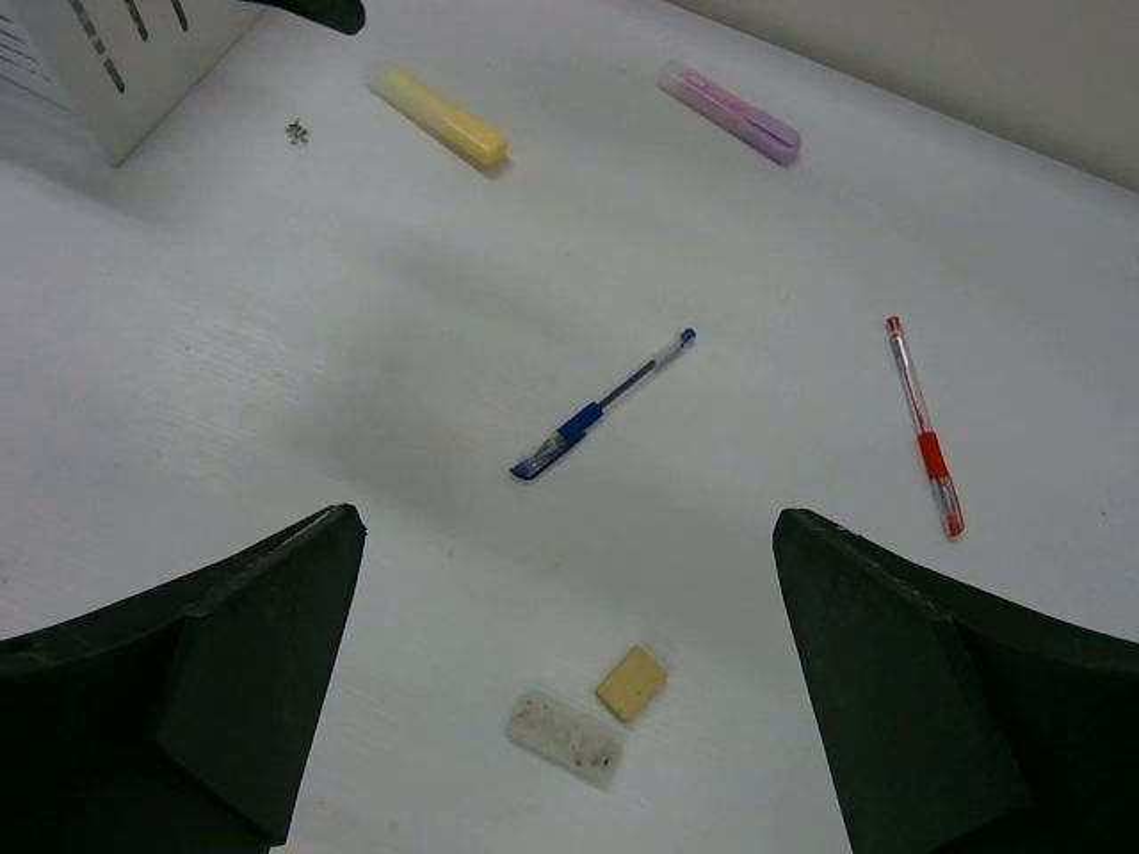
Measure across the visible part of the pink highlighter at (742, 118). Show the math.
Actual size ≈ 11.8 cm
Opposite edges: (663, 69), (797, 153)
Size in the image = √((797 - 663)² + (153 - 69)²) = 158 px
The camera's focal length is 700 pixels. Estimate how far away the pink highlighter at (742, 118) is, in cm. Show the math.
Distance = focal length × actual size / size in the image = 700 × 11.8 / 158 = 52.3 cm
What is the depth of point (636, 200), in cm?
48.1
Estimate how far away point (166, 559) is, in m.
0.355
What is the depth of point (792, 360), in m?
0.449
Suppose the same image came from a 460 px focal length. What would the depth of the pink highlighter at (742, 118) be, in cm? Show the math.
Distance = focal length × actual size / size in the image = 460 × 11.8 / 158 = 34.4 cm
